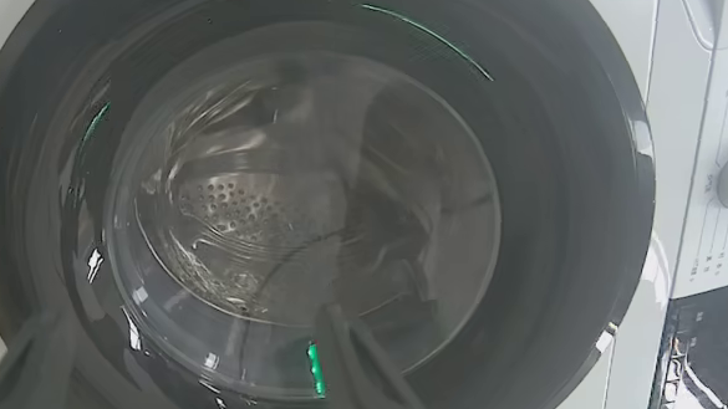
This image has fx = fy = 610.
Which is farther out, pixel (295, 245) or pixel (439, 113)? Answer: pixel (295, 245)
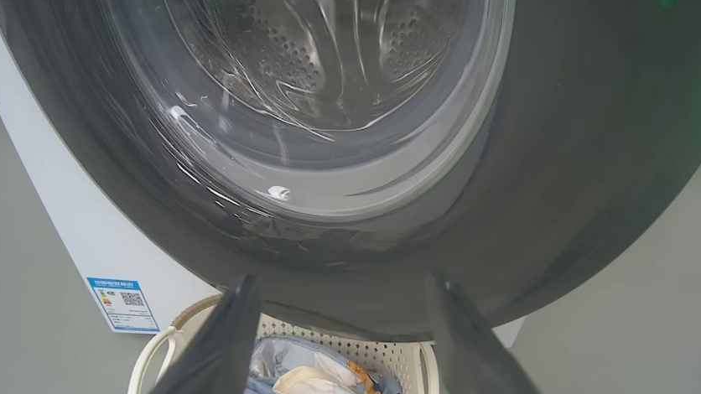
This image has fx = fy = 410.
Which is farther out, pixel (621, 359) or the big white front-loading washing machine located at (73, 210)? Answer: pixel (621, 359)
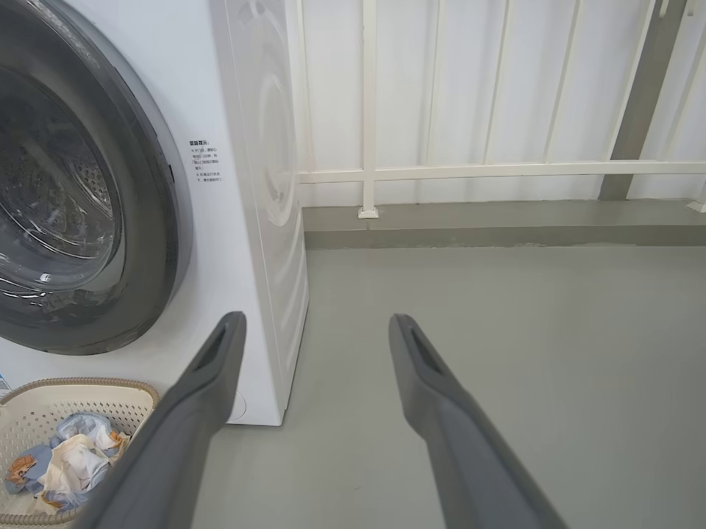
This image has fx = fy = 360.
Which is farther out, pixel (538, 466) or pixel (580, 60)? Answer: pixel (580, 60)
